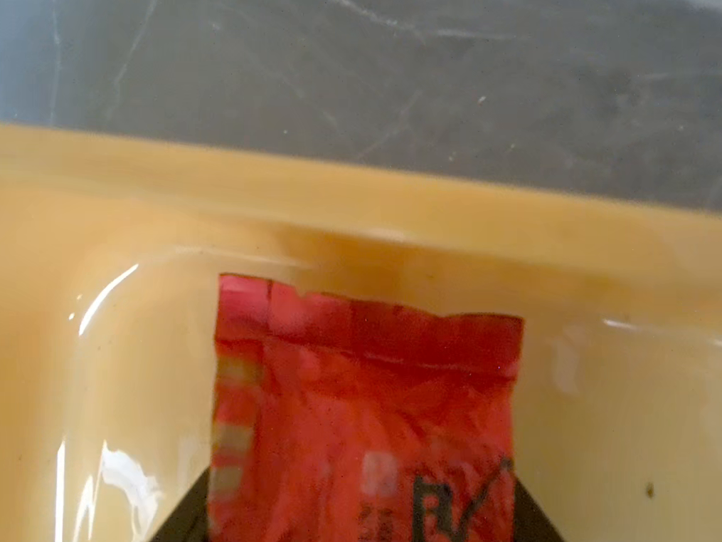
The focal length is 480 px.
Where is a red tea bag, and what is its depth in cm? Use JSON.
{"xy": [361, 501], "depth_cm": 6.5}
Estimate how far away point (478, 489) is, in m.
0.066
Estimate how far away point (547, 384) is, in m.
0.098
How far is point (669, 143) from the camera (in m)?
0.096
